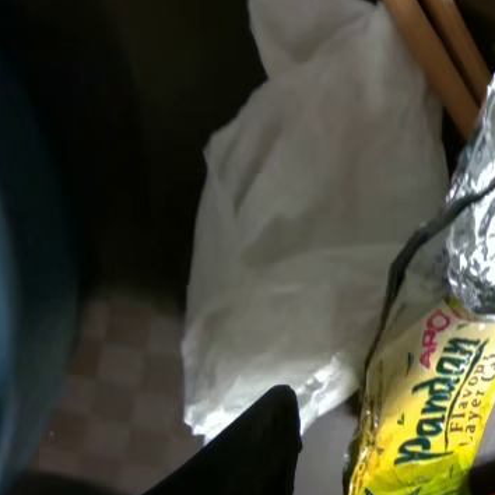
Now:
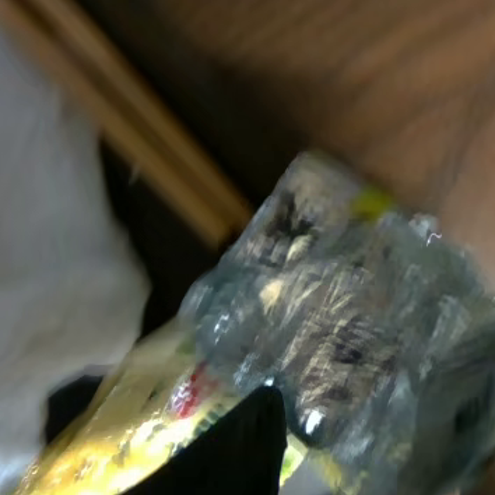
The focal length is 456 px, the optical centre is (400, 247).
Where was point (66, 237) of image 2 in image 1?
[413, 208]
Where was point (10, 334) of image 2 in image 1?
[367, 284]
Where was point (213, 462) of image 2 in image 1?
on the gripper
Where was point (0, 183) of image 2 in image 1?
[371, 154]
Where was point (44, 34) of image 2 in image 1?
[426, 28]
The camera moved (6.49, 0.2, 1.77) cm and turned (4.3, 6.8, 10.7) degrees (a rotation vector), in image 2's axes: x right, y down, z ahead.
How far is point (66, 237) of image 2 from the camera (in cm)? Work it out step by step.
Match in image 1: (413, 208)
Lens distortion: small
With the camera's turn undone = (413, 208) rotated by (-4.3, -6.8, -10.7) degrees = (355, 245)
Shift in x = 355 - 66 = 289 px
Pixels from centre = 355 - 400 = -45 px
Depth = (focal length × move right - pixels from centre × move ahead) / shift = (456 × 6.49 - (-45) × 1.77) / 289 = (2959.44 - (-79.65)) / 289 = 3039.09 / 289 = 10.5 cm
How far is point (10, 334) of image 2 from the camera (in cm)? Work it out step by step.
Match in image 1: (367, 284)
Lens distortion: too large to triangulate
Estimated depth ≈ 9.7 cm
